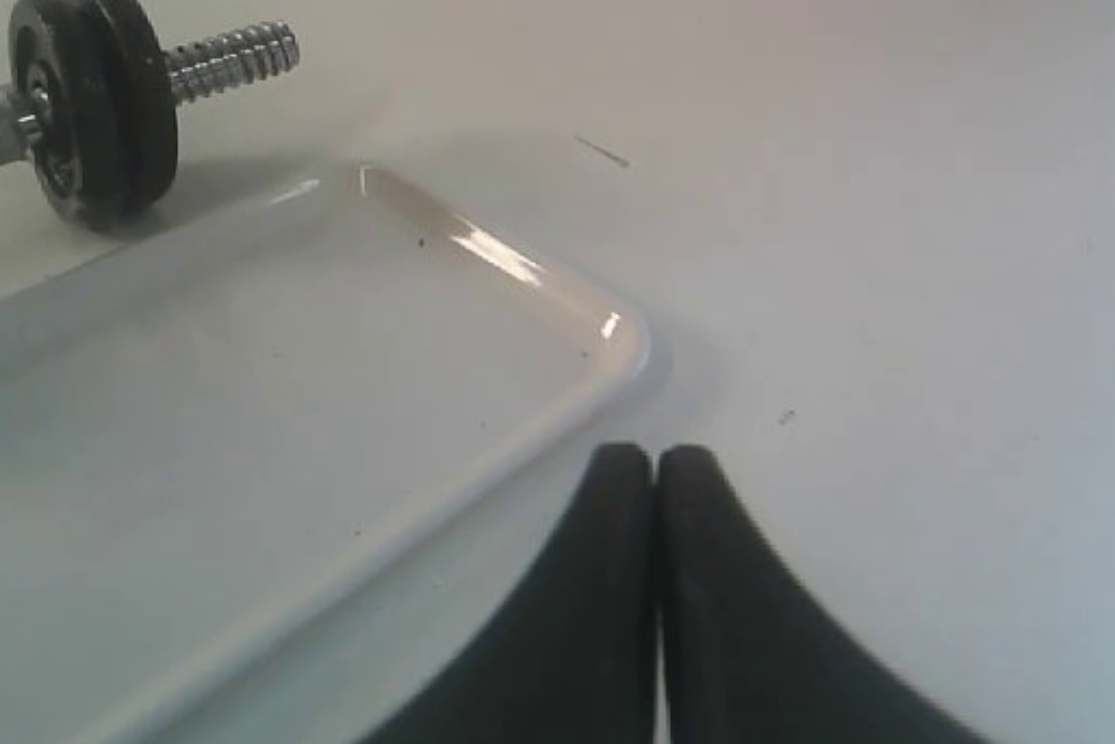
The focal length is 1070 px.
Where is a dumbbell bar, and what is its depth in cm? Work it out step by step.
Position in the image: (94, 92)
Edge pixels: (91, 225), (142, 8)
Apparent size = sqrt((142 - 91)**2 + (225 - 8)**2) = 223 px
Actual size ~ 9.3 cm
Depth = focal length * actual size / apparent size = 1070 * 9.3 / 223 = 44.6 cm
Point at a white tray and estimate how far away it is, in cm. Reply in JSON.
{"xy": [220, 419], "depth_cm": 35.6}
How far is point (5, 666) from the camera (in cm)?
28.1
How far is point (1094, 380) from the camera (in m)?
0.376
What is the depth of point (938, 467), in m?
0.341
